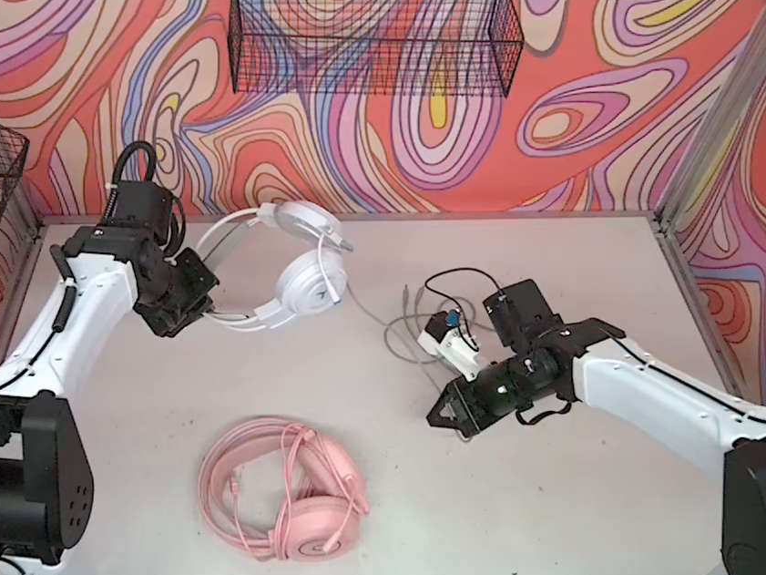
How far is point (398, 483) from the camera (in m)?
0.92
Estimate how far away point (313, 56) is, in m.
1.04
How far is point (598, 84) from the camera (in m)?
1.09
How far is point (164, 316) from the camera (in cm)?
81.8
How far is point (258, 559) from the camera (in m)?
0.82
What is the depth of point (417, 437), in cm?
96.0
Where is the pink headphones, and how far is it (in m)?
(321, 515), 0.791 m
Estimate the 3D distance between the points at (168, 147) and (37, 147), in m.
0.22
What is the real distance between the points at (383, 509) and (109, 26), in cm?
80.3
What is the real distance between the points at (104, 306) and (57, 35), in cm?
60.2
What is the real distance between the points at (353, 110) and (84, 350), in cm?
71.1
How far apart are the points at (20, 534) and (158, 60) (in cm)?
77.4
